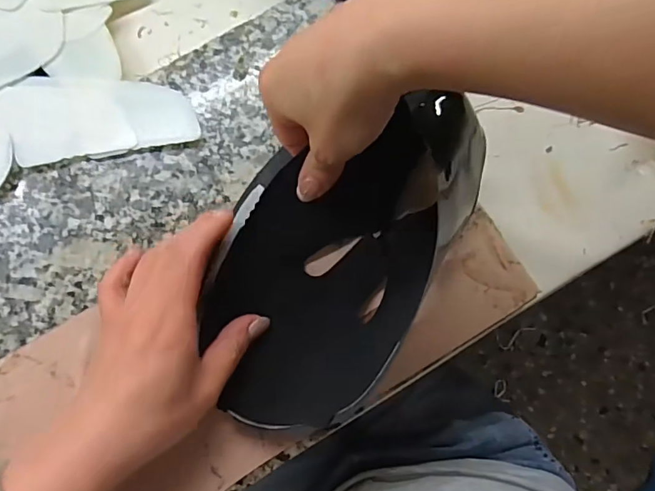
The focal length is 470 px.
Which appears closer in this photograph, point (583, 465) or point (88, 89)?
point (88, 89)

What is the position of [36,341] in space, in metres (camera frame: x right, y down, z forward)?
(-0.192, 0.063, 0.297)

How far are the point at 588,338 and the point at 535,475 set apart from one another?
794mm

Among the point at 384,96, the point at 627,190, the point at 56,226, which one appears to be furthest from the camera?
the point at 627,190

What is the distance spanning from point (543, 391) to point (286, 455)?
0.92 meters

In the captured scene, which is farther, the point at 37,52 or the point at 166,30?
the point at 166,30

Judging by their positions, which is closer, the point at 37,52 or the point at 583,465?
the point at 37,52

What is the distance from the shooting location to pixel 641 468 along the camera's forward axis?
103.4 centimetres

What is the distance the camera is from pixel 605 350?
1054mm

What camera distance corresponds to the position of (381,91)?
0.656 ft

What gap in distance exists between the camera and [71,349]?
29.6cm

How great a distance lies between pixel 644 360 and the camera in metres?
1.06

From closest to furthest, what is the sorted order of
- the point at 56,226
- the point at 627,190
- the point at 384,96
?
1. the point at 384,96
2. the point at 56,226
3. the point at 627,190

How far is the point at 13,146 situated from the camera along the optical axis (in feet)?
1.04

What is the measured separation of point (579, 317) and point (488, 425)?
2.630 feet

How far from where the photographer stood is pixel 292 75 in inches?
8.70

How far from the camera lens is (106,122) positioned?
327mm

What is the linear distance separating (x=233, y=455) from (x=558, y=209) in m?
0.30

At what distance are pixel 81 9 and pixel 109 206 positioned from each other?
159 mm

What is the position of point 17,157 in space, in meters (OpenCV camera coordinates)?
(-0.211, -0.059, 0.316)

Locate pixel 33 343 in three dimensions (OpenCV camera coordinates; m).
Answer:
(-0.193, 0.064, 0.297)

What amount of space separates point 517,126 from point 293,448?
0.29 metres

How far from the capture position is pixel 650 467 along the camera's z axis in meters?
1.04
